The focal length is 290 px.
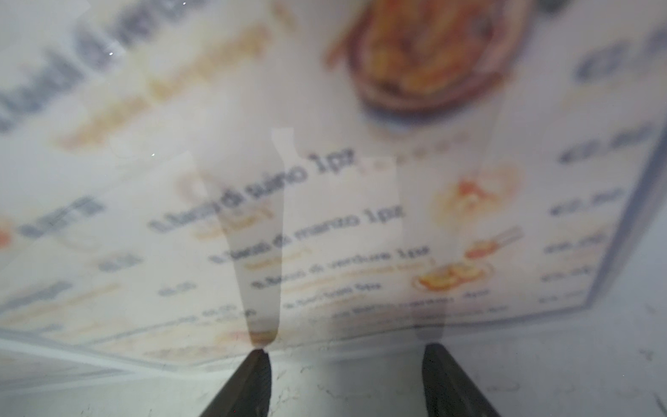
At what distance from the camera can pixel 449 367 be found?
8.1 cm

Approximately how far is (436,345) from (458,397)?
0.065ft

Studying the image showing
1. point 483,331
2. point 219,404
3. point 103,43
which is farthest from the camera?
point 483,331

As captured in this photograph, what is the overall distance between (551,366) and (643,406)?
0.02 metres

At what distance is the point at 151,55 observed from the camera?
41 mm

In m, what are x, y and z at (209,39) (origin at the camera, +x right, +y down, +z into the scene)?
(-0.017, -0.022, 0.040)

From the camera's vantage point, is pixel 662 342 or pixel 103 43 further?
pixel 662 342

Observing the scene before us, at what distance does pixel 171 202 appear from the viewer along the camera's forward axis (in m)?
0.05

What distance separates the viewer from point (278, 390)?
12.0 centimetres

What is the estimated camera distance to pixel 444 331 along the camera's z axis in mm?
100

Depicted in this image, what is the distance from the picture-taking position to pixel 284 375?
4.77 inches

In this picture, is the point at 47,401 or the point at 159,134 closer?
the point at 159,134

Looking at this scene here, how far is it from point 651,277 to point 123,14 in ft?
0.45

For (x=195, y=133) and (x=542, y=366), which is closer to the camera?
(x=195, y=133)

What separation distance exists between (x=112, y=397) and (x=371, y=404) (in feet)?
0.47

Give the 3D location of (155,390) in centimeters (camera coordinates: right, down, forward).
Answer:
(-8.8, 8.4, 14.8)

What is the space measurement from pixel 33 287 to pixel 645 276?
0.17m

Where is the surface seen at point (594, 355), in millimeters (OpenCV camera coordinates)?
(76, 40, 81)

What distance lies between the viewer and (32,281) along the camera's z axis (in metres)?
0.07

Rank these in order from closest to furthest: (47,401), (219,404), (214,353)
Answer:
(219,404)
(214,353)
(47,401)

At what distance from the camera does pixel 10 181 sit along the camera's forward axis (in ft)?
0.17

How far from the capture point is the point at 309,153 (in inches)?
1.95
